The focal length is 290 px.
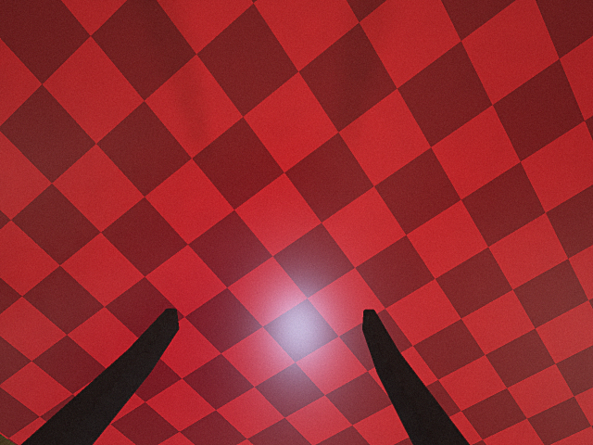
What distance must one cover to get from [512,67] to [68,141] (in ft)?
0.776

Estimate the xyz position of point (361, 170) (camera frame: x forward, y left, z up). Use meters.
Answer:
(0.162, -0.037, 0.029)

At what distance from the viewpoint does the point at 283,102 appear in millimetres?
152

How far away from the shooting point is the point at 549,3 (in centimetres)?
13.9

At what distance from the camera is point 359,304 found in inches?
7.41

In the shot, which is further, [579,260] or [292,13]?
[579,260]

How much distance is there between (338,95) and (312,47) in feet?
0.086

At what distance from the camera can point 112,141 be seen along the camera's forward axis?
0.516 feet

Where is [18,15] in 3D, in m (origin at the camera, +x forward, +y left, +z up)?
(0.140, 0.134, 0.100)

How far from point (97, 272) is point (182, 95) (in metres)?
0.120

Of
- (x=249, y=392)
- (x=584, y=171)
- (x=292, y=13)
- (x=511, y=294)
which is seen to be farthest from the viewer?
(x=249, y=392)

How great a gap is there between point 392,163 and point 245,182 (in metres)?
0.083

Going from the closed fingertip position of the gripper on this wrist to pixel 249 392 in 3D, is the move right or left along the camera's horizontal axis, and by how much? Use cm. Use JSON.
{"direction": "left", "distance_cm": 2.4}

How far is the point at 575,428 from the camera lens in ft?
0.727

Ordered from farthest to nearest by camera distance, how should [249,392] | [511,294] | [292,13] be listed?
[249,392] → [511,294] → [292,13]

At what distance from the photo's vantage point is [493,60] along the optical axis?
0.480 ft

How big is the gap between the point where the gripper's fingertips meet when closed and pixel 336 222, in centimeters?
8.0

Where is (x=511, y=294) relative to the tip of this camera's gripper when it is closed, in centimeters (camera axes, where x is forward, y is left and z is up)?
(7.8, -14.9, -1.0)

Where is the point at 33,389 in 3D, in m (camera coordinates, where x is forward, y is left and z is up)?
(0.208, 0.189, -0.120)

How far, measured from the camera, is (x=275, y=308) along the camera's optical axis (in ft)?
0.619

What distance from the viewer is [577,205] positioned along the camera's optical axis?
0.169 metres

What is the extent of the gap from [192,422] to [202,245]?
0.145 m

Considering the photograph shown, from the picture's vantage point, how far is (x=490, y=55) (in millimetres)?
145

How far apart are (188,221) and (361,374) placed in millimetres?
158

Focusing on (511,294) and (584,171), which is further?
(511,294)

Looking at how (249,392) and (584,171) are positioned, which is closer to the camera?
(584,171)
